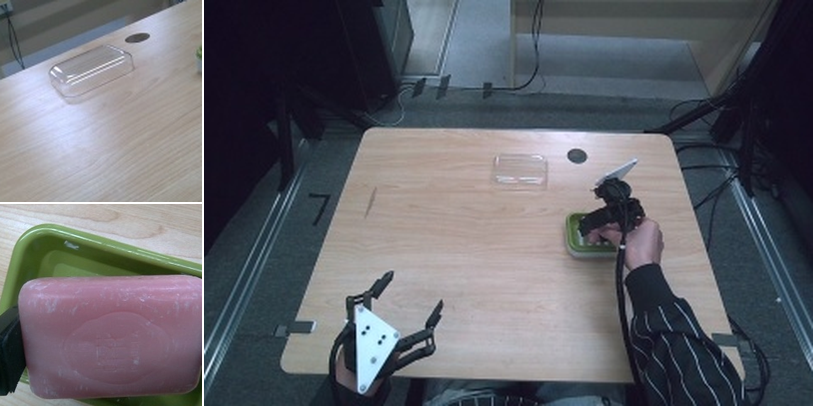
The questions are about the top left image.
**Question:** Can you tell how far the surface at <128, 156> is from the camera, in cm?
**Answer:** About 33.2 centimeters.

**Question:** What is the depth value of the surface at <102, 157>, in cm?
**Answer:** About 33.8 centimeters.

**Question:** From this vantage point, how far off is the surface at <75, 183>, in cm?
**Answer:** About 31.2 centimeters.

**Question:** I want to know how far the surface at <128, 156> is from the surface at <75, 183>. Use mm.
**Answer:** About 66 millimeters.

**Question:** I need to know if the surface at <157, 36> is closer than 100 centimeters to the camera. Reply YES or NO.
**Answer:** YES.

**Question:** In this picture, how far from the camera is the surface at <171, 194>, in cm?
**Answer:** About 27.8 centimeters.

